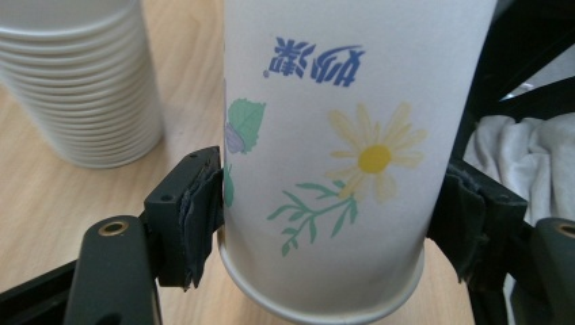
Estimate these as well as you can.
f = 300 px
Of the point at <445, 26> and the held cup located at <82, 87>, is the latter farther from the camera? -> yes
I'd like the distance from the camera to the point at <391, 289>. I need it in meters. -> around 0.085 m
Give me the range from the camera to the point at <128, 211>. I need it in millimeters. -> around 183 mm
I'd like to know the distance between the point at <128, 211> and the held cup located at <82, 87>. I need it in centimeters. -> around 8.0 cm
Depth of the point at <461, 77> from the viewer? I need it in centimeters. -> around 6.2 cm
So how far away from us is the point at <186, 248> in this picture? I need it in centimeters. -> around 7.3 cm
